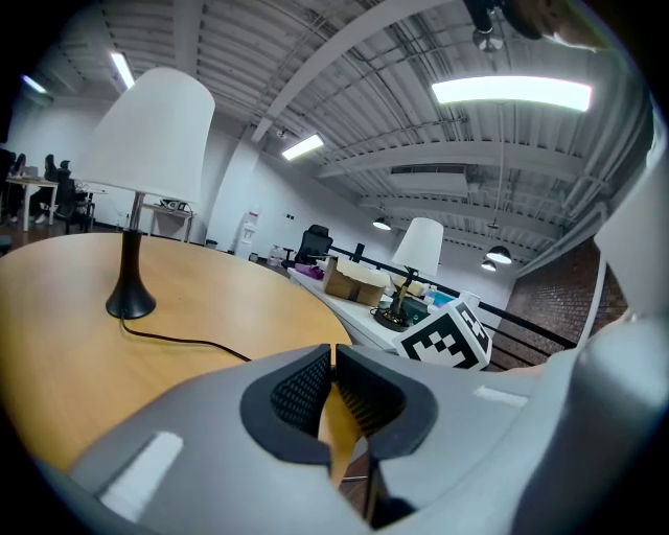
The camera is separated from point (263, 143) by 2.887 metres.
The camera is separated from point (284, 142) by 3.222 metres.
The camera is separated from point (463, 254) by 4.101 metres.
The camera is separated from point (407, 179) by 2.617 metres.
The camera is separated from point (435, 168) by 2.092 metres.
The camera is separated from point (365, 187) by 4.365 metres.
